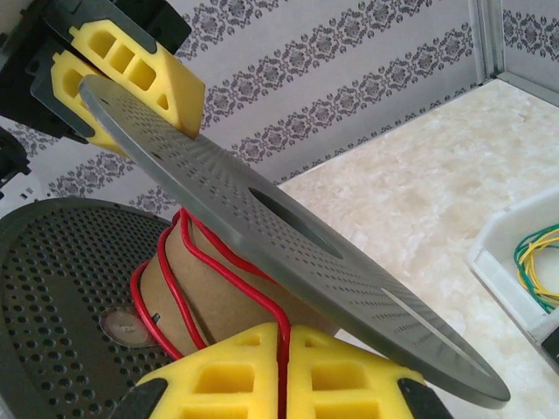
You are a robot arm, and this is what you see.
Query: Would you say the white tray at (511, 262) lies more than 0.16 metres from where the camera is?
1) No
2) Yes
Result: 2
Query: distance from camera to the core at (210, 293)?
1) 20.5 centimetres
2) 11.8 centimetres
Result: 2
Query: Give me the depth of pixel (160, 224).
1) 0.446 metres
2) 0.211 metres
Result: 2
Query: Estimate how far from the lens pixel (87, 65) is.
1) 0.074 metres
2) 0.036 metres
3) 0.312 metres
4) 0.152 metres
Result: 4
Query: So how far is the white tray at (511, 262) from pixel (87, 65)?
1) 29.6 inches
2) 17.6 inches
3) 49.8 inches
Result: 2
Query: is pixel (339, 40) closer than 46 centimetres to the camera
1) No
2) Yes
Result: 1
